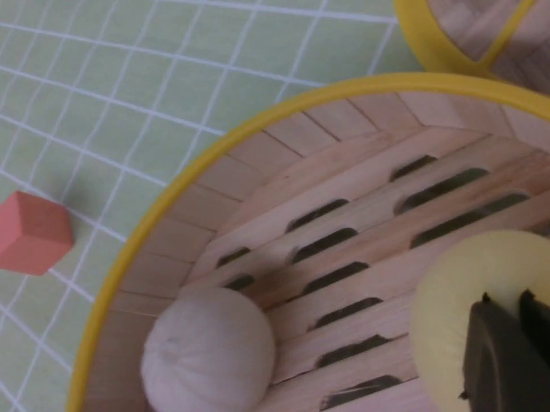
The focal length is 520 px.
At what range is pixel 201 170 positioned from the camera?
22.5cm

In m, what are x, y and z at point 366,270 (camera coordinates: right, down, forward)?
(0.038, 0.027, 0.210)

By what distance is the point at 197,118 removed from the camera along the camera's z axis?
330 mm

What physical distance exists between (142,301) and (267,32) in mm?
177

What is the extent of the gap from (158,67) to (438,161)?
0.234 m

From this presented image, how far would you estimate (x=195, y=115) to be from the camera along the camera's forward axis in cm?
33.2

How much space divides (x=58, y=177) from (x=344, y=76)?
24.7 centimetres

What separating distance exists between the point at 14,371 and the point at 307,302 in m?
0.257

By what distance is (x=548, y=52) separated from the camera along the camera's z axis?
0.198 meters

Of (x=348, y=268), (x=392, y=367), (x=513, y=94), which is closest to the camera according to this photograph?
(x=513, y=94)

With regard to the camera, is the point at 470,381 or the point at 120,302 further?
the point at 120,302

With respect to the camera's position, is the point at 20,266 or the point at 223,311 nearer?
the point at 223,311

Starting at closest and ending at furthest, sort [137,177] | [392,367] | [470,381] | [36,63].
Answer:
[470,381], [392,367], [137,177], [36,63]

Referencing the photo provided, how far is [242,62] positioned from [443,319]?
0.770 feet

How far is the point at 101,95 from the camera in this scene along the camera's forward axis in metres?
0.402

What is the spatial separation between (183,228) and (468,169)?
0.401ft

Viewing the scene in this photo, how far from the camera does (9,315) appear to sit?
15.47 inches

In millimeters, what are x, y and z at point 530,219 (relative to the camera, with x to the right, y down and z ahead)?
(90, 5, 179)

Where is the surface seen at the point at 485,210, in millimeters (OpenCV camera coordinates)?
(78, 2, 190)

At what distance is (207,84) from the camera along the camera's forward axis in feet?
1.094

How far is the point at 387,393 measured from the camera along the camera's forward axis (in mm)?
189

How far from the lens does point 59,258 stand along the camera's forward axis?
1.221 feet

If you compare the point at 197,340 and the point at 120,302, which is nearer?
the point at 197,340
